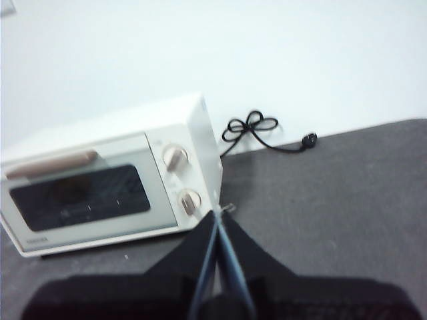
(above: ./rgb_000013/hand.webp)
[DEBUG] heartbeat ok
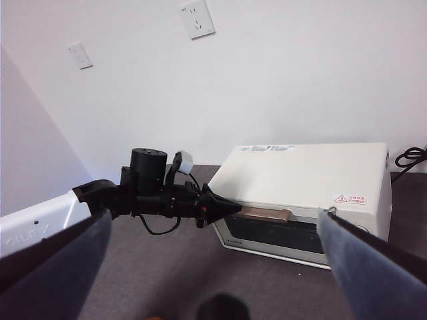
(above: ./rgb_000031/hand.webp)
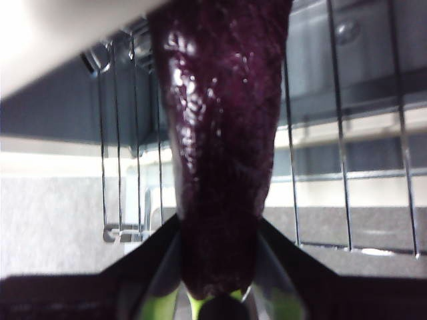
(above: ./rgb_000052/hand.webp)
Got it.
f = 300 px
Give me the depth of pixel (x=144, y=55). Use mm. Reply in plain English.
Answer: 284 mm, roughly.
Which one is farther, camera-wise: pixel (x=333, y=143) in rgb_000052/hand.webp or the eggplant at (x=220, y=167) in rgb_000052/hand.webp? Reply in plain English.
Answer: Pixel (x=333, y=143) in rgb_000052/hand.webp is further.
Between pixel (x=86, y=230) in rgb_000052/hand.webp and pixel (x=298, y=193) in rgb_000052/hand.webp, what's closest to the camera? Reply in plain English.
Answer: That's pixel (x=298, y=193) in rgb_000052/hand.webp.
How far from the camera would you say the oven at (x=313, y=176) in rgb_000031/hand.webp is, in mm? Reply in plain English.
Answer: 606 mm from the camera.
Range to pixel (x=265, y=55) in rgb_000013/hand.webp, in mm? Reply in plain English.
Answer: Roughly 731 mm.
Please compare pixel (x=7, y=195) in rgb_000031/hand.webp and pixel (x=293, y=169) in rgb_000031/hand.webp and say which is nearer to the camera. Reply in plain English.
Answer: It looks like pixel (x=293, y=169) in rgb_000031/hand.webp is nearer.
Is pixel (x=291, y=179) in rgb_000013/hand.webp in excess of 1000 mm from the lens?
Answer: No
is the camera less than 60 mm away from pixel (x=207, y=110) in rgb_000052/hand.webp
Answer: No
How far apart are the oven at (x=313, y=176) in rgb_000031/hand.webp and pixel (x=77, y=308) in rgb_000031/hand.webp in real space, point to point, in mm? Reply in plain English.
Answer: Close to 558 mm.
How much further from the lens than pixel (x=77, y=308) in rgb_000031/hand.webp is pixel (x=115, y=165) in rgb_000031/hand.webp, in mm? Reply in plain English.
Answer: Looks like 1421 mm.
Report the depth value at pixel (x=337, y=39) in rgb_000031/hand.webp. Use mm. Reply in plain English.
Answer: It's 701 mm away.
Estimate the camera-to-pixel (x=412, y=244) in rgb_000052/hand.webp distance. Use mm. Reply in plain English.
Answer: Roughly 181 mm from the viewpoint.
